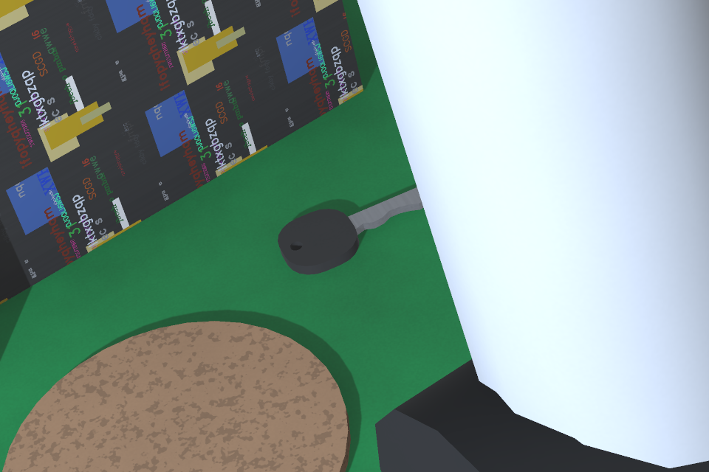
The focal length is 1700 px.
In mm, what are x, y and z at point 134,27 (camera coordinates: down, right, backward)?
(-64, -67, -521)

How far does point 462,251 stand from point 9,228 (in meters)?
0.30

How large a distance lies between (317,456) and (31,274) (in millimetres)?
130

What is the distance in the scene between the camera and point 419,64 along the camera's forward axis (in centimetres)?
23.7

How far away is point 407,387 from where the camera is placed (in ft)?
1.60

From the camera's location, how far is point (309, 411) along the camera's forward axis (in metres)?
0.48

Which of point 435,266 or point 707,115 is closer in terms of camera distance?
point 707,115

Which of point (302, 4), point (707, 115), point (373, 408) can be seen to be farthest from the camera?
point (302, 4)

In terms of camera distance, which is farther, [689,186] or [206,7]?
[206,7]

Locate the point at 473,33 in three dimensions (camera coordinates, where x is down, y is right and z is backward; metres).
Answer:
(-0.027, 0.016, -0.227)

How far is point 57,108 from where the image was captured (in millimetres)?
519

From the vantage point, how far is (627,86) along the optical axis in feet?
0.76

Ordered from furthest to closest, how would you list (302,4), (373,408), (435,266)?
(302,4) > (435,266) > (373,408)

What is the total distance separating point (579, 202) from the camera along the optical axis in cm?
24.0

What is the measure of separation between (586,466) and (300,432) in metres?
0.22

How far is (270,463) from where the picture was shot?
470mm

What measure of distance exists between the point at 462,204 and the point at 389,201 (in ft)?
0.95

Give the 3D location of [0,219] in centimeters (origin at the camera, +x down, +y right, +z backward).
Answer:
(-0.5, -11.0, -52.8)

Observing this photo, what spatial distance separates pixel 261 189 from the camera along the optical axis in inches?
22.15

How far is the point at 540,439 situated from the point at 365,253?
0.865ft

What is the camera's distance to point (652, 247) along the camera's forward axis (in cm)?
24.5

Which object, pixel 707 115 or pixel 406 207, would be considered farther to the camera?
pixel 406 207
